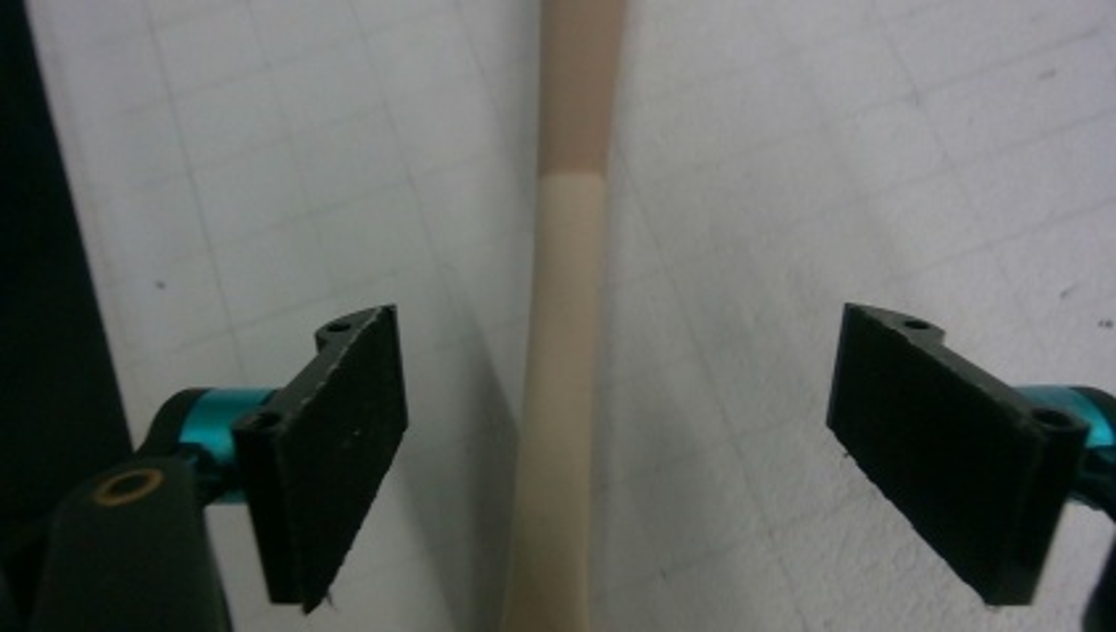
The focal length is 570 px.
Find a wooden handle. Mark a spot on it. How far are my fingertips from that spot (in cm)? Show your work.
Where the fingertips would meet: pixel (602, 348), depth ≈ 11.2 cm
Wooden handle: pixel (548, 564), depth ≈ 9.4 cm
Ahead = object depth - fingertip depth = 9.4 - 11.2 = -1.8 cm
Right of the fingertips ≈ -1.0 cm
Down from the fingertips ≈ 3.4 cm
Total distance = √(ahead² + right² + down²) = √((-1.8)² + (-1.0)² + 3.4²) = 4.0 cm
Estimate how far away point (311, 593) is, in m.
0.068
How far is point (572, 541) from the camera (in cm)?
9.5
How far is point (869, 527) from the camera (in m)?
0.119
